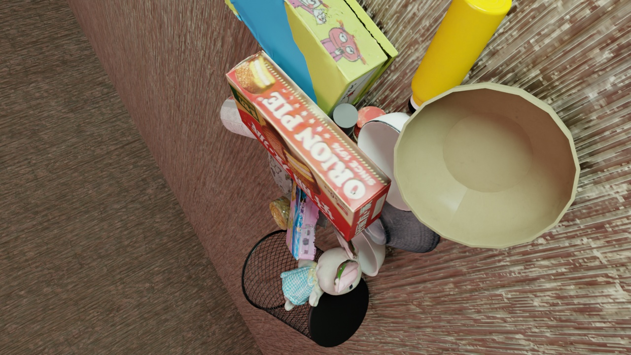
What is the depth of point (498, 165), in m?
0.385
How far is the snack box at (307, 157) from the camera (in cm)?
56.3
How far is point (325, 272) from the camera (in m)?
0.685
